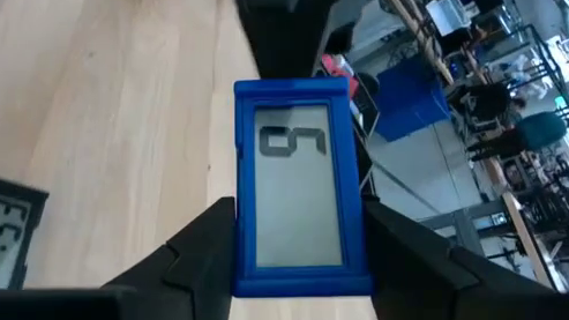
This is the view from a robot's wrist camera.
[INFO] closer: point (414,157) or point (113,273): point (113,273)
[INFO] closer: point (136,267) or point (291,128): point (136,267)
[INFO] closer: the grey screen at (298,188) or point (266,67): the grey screen at (298,188)
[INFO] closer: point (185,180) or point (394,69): point (185,180)
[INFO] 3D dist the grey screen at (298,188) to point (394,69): 137.2 in
